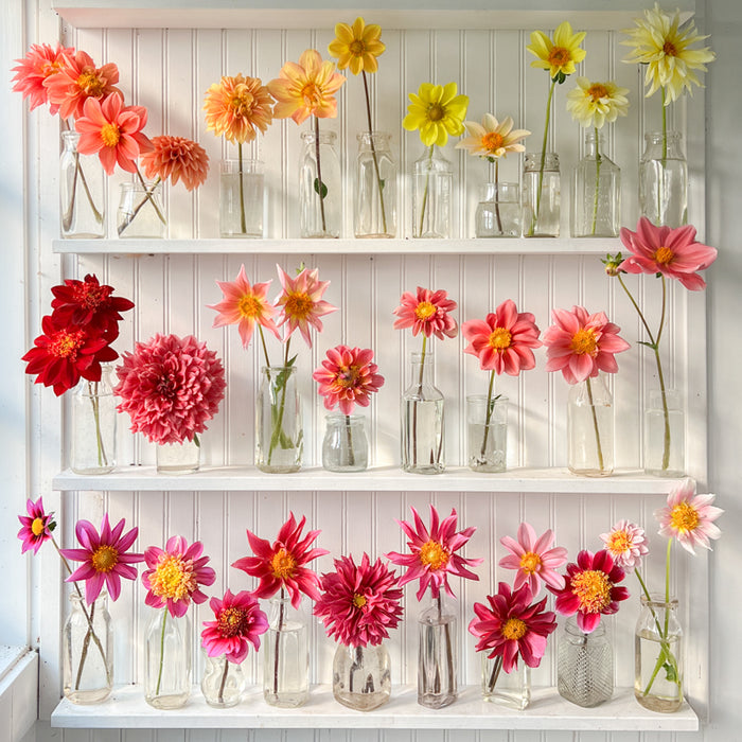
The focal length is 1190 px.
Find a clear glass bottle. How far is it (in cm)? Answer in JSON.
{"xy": [422, 420], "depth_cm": 144.2}
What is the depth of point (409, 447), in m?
1.44
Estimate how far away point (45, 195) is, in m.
1.49
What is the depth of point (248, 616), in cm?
140.3
